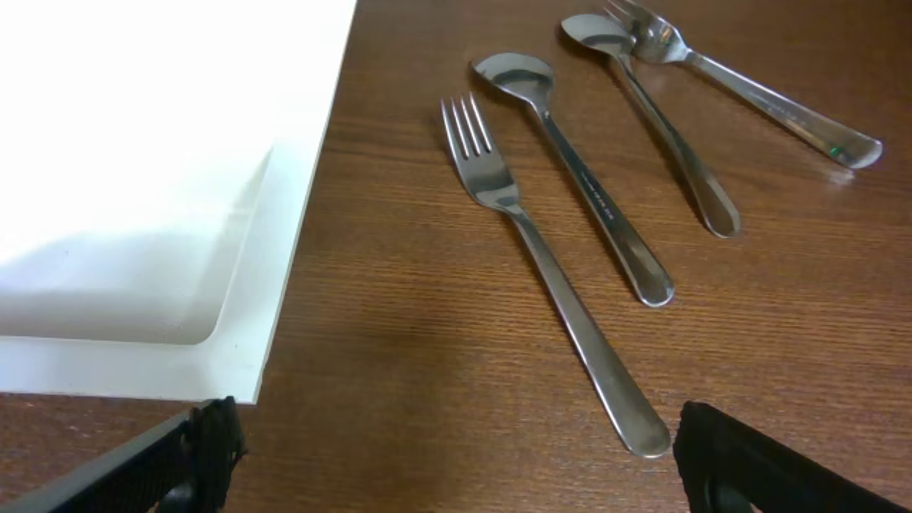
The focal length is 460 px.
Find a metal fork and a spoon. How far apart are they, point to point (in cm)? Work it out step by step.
Metal fork: at (486, 177), depth ~ 24.7 cm
Spoon: at (520, 76), depth ~ 28.9 cm
Offset across the image ~ 7.5 cm
Depth offset = 28.9 - 24.7 = 4.2 cm
Distance = sqrt(offset across the image**2 + depth offset**2) = sqrt(7.5**2 + 4.2**2) = 8.6 cm
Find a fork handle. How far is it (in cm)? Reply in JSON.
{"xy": [841, 143], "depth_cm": 26.5}
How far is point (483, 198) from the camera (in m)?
0.240
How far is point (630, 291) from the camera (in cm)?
21.8
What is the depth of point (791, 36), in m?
0.331
